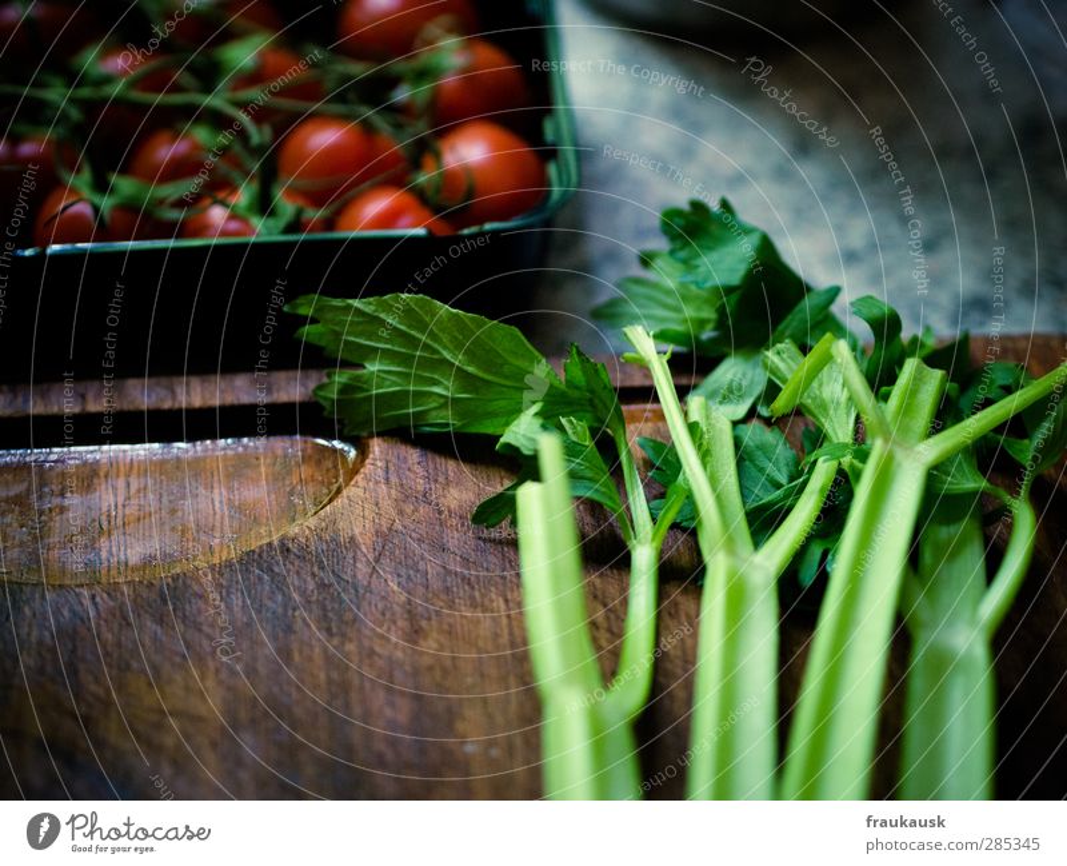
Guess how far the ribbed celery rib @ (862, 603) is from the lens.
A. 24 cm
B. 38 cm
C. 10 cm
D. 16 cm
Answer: B
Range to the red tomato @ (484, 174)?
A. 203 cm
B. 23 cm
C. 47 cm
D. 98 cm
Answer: C
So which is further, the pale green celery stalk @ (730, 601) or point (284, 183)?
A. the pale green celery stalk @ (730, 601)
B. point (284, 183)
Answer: B
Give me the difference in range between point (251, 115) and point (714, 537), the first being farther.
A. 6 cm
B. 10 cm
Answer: B
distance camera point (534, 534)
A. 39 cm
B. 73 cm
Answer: A
